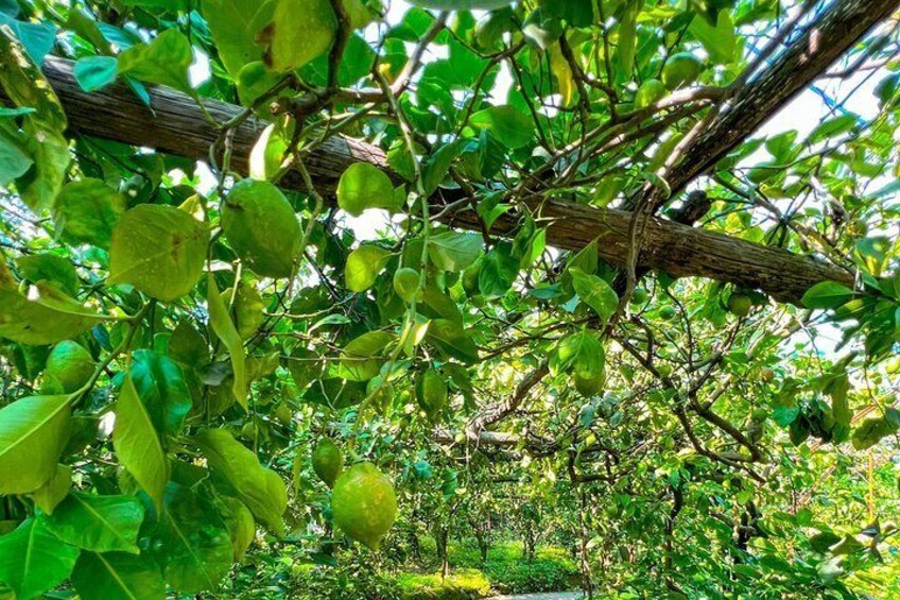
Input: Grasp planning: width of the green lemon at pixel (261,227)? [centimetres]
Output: 5.7 cm
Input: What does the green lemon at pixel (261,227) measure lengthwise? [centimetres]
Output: 8.4 cm
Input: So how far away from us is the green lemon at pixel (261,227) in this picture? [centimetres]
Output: 53.5 cm
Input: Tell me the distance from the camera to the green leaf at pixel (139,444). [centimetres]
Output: 48.7 cm
